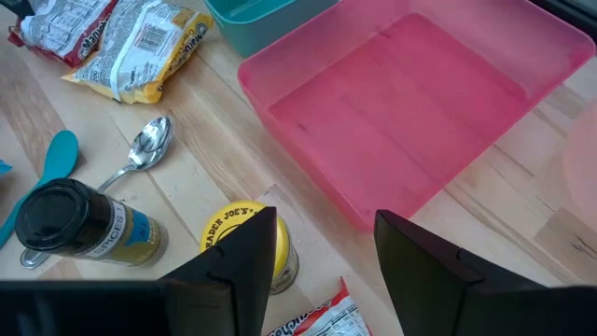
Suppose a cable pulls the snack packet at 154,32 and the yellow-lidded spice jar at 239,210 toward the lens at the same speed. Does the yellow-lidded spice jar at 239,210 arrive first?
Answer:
yes
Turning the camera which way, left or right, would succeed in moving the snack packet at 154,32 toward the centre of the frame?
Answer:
left
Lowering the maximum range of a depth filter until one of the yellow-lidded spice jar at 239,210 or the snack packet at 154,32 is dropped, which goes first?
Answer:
the snack packet
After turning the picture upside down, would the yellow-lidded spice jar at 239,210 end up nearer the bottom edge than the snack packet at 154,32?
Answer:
no
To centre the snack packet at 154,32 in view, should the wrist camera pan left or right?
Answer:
left
